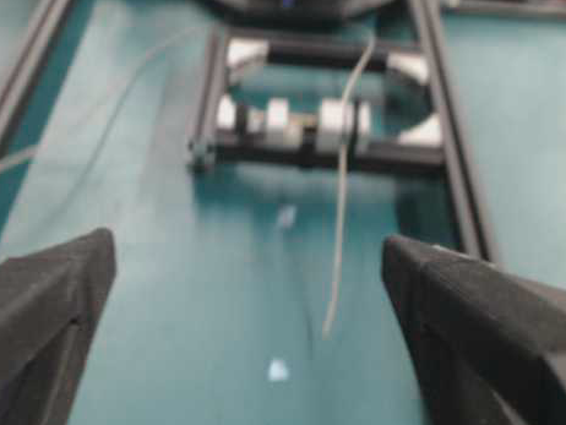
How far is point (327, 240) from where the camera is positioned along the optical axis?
492 mm

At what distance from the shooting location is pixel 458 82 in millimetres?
651

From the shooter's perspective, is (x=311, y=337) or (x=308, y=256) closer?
(x=311, y=337)

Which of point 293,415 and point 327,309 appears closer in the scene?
point 293,415

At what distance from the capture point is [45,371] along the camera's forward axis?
13.5 cm

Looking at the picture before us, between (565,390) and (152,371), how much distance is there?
0.335 meters

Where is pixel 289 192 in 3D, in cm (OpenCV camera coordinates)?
(0.4, -1.3, 52.5)

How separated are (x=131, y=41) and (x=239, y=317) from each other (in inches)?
12.56

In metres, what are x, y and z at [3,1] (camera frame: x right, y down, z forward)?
(-0.255, -0.192, 0.696)

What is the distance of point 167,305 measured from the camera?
43.9 cm

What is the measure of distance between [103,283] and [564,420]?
3.73 inches

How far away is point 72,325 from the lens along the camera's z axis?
145mm

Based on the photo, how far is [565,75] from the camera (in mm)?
675

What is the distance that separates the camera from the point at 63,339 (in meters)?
0.143

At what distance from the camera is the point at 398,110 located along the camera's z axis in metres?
0.609

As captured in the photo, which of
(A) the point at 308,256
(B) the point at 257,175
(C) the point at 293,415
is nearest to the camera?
(C) the point at 293,415

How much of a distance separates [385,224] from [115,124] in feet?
0.689
